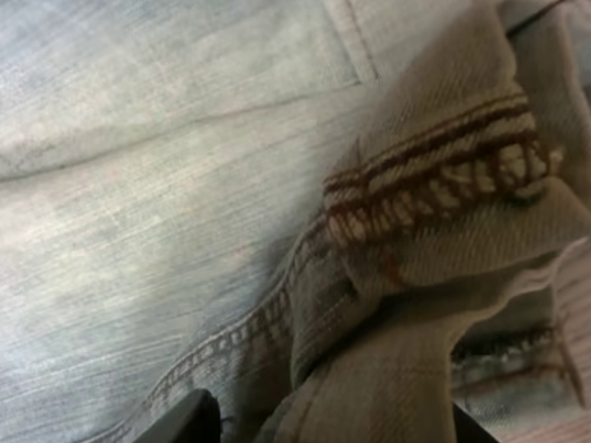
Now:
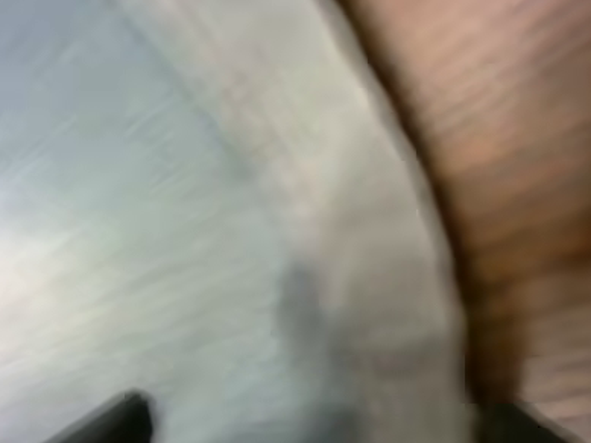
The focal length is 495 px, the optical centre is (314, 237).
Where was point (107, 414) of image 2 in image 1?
on the gripper
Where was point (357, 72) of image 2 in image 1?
out of view
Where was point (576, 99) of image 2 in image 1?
out of view
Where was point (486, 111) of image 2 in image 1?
out of view
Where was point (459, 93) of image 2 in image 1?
out of view
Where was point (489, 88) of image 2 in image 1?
out of view
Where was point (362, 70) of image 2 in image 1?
out of view
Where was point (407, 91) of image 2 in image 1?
out of view
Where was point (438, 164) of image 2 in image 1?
out of view
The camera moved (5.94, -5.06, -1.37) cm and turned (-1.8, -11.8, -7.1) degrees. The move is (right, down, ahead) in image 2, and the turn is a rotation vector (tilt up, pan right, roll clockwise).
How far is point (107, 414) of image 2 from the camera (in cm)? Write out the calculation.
Match in image 1: it moves with the camera, so can't triangulate
Depth by eye ≈ 7.9 cm
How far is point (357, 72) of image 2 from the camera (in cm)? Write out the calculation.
Match in image 1: out of view, so can't triangulate
Depth by eye ≈ 10.9 cm
